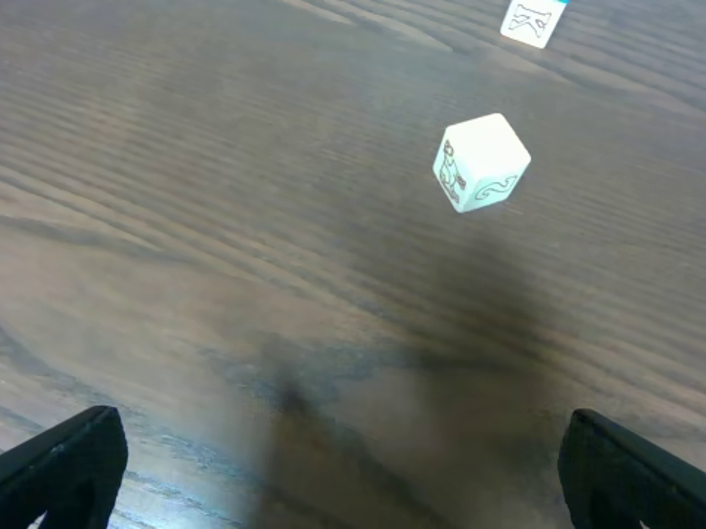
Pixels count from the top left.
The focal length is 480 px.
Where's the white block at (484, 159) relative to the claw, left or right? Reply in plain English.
In this image, the white block at (484, 159) sits on the gripper's right.
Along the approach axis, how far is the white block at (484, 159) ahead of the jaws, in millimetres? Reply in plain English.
Ignoring sideways offset, the white block at (484, 159) is ahead of the fingertips along the gripper's axis by 136 mm.
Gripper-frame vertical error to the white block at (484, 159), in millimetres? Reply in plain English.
The gripper's vertical error to the white block at (484, 159), expressed in its own frame, is 22 mm up.
